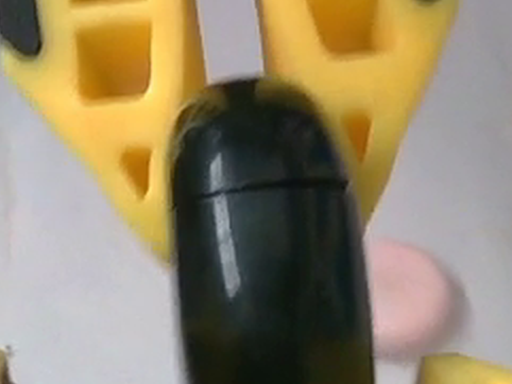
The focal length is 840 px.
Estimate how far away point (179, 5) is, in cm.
11.3
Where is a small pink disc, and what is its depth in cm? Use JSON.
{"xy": [408, 285], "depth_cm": 33.3}
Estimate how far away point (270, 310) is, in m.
0.083
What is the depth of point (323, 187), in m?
0.088
